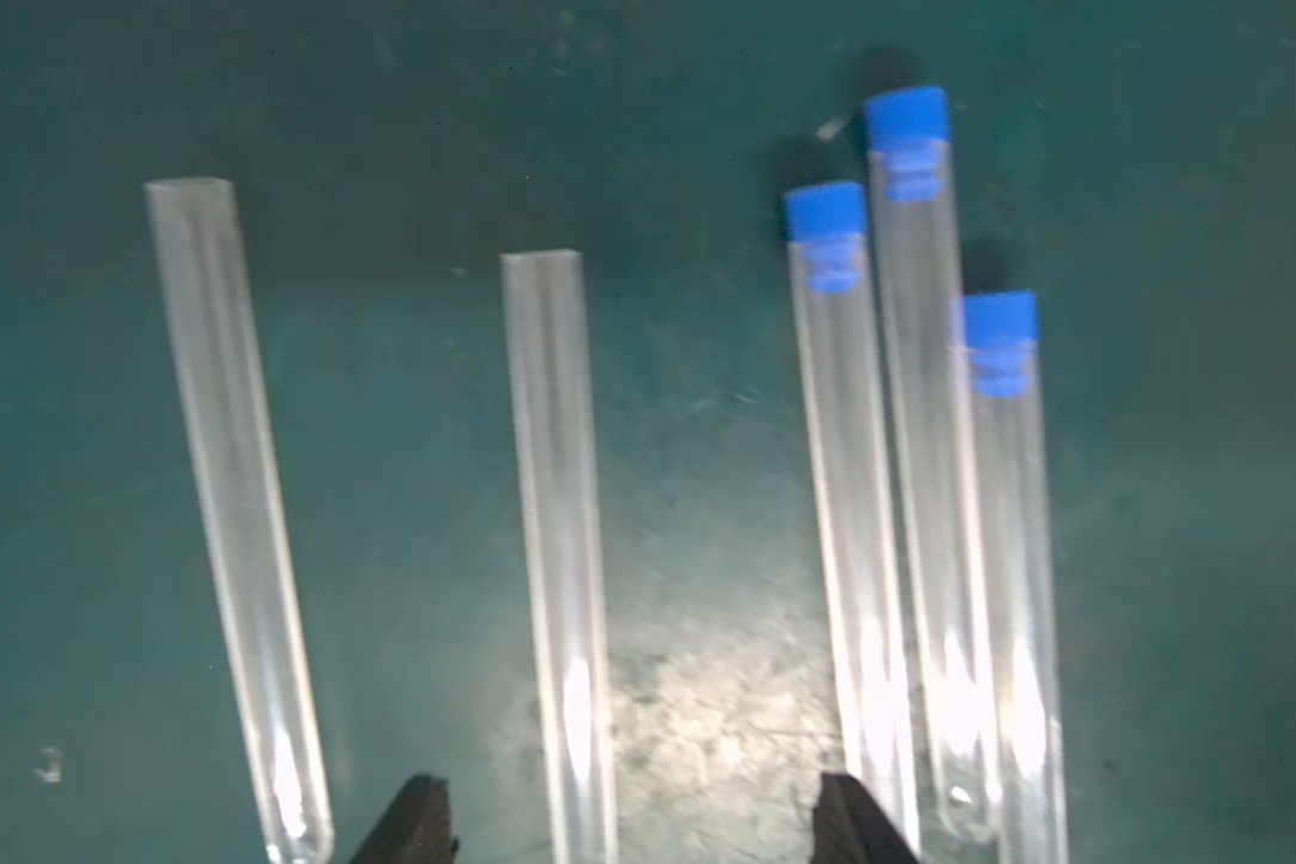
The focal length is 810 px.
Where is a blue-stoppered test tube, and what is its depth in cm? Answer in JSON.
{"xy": [918, 250], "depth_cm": 17.3}
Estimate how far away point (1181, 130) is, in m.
0.172
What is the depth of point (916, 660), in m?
0.184
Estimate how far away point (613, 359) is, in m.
0.177
